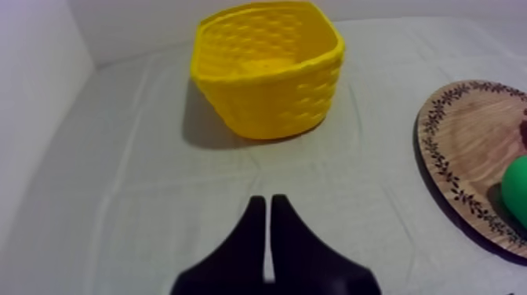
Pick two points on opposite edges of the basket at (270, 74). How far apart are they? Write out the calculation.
True size ≈ 18.1 cm
Edges: (190, 70), (339, 70)
Size in pixels = 339 - 190 = 149 px
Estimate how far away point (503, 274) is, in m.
0.21
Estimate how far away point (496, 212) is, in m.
0.27
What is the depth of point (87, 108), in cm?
59.0
